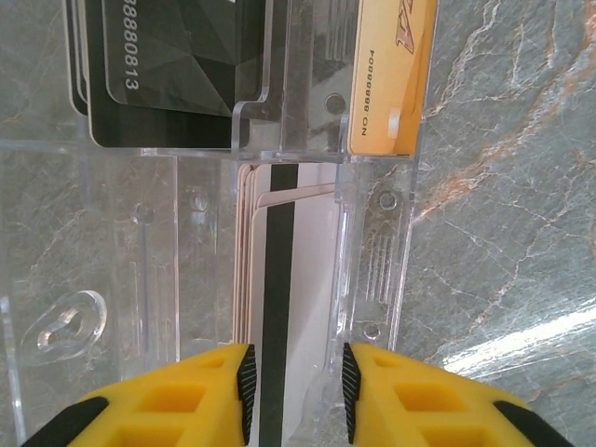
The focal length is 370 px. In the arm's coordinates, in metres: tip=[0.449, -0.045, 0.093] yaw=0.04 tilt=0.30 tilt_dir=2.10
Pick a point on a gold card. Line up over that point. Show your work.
Gold card: pixel (394, 39)
Going straight down, the gripper lands at: (309, 322)
Gap right in the picture ~ 0.027 m
Gap up in the picture ~ 0.087 m
Picture right, in the arm's axes = (cos(yaw), sin(yaw)) = (cos(0.04), sin(0.04)) = (0.999, 0.040)
Picture up, in the arm's axes = (-sin(yaw), cos(yaw)) = (-0.040, 0.999)
Move = gap right * picture right + gap up * picture up = 0.027 * (0.999, 0.040) + 0.087 * (-0.040, 0.999) = (0.023, 0.088) m
Target = tip + move = (0.449, -0.045) + (0.023, 0.088) = (0.472, 0.043) m
Length of the move = sqrt(0.023**2 + 0.088**2) = 0.091 m
Lined up to begin with (within 0.02 m)? 0.091 >= 0.02, so no
